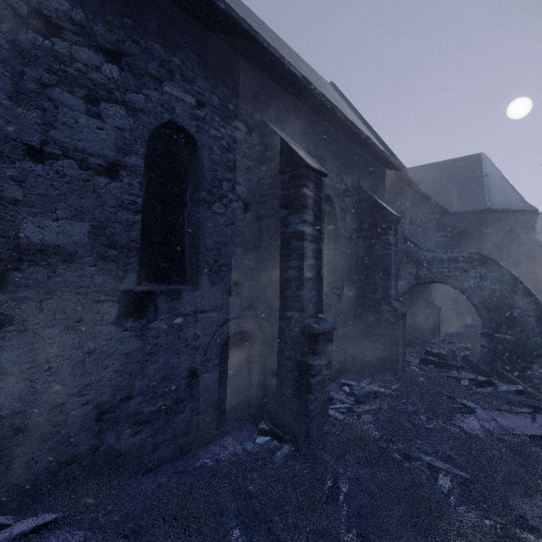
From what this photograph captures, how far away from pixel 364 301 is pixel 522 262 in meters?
15.0

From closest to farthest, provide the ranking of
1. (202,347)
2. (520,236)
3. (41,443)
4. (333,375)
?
(41,443)
(202,347)
(333,375)
(520,236)

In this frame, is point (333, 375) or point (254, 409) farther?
point (333, 375)

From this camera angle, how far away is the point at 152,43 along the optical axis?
397 cm

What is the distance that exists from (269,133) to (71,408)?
17.8ft

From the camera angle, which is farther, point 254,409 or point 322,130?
point 322,130

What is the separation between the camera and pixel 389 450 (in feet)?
14.1

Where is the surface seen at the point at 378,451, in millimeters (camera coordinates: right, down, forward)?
(1668, 2794, 4188)

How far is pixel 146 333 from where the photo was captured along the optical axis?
404cm

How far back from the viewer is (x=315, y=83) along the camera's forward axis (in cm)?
991

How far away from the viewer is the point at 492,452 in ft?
15.2

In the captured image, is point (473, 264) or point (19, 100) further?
point (473, 264)

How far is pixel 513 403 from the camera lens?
20.1 ft

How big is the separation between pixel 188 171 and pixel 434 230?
16.3 meters

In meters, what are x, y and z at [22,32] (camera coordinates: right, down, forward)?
(-2.74, -2.62, 2.98)

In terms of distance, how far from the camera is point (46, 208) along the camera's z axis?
317 cm

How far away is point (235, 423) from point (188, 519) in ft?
7.21

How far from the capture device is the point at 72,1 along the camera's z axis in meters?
3.29

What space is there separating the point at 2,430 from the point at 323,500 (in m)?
3.81

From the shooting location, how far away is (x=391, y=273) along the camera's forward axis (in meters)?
7.94

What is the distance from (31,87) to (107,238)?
1.80m

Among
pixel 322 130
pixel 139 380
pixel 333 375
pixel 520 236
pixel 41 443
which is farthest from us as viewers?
pixel 520 236

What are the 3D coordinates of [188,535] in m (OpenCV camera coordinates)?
(-0.91, 2.91, 2.98)
